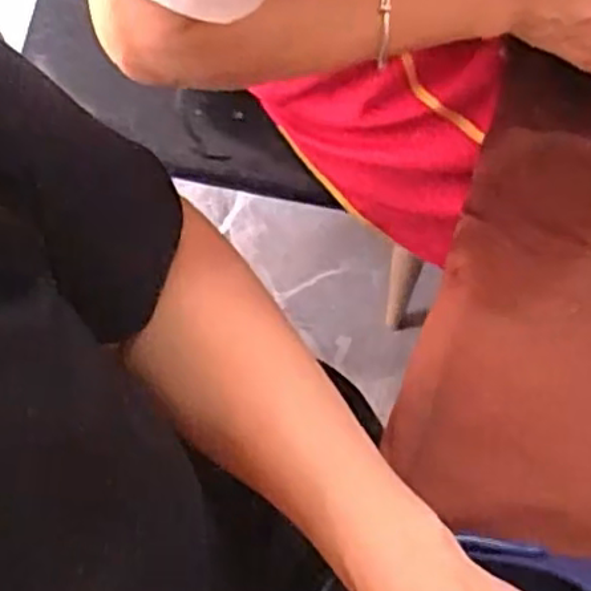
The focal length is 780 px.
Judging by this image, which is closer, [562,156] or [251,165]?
[562,156]

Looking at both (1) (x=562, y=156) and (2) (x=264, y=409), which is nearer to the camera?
(2) (x=264, y=409)

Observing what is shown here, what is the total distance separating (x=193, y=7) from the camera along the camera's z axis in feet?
1.144

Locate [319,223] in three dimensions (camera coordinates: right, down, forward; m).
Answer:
(0.037, -0.099, 1.146)

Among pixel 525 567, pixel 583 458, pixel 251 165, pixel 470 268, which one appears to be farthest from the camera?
pixel 251 165

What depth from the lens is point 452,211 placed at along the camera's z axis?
25.78 inches

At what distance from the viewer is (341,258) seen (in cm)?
115.9

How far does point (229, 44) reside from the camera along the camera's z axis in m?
0.406

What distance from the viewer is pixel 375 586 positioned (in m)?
0.331

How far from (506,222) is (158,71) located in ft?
0.728

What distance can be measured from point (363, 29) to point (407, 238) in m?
0.322

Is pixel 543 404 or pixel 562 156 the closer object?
pixel 543 404

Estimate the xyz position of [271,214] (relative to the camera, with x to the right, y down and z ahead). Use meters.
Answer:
(-0.032, -0.112, 1.151)

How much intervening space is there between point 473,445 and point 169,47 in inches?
10.45

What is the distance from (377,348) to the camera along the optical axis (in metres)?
1.113

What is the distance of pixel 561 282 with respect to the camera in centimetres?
47.1

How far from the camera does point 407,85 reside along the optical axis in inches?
23.69

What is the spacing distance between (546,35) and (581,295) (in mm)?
150

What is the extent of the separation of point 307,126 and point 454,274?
0.209 m

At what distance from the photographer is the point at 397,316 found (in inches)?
42.65

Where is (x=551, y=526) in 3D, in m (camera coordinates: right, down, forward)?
(0.147, 0.132, 0.426)

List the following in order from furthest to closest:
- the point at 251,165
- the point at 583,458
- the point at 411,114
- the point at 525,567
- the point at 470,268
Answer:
the point at 251,165 → the point at 411,114 → the point at 470,268 → the point at 583,458 → the point at 525,567

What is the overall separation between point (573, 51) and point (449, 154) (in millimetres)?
156
